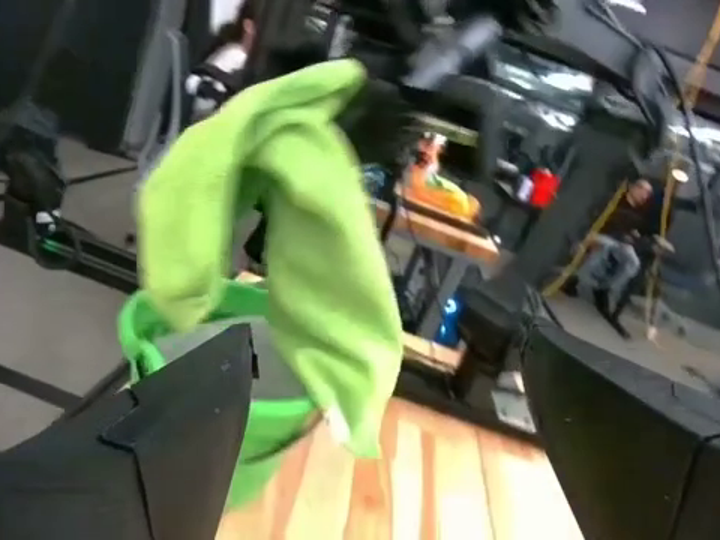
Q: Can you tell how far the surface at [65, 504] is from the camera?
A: 4.6 cm
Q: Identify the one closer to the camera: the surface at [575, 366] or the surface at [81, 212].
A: the surface at [575, 366]
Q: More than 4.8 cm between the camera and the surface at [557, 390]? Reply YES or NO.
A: YES
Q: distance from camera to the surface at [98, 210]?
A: 273.0 cm
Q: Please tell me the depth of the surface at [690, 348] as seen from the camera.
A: 427.8 cm
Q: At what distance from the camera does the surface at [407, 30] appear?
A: 29.5 cm
